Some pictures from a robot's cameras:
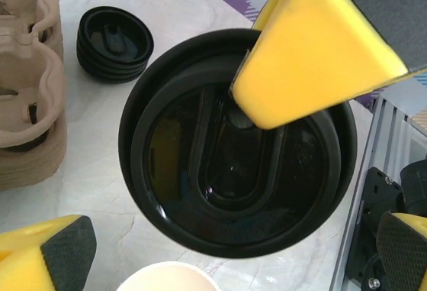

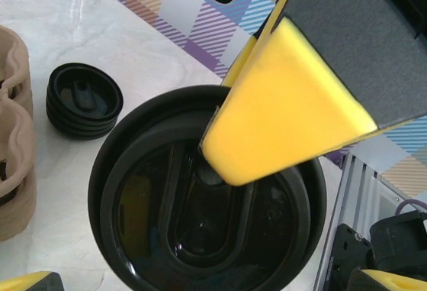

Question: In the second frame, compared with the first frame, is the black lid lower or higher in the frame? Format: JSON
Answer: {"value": "lower"}

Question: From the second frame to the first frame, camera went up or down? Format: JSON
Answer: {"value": "down"}

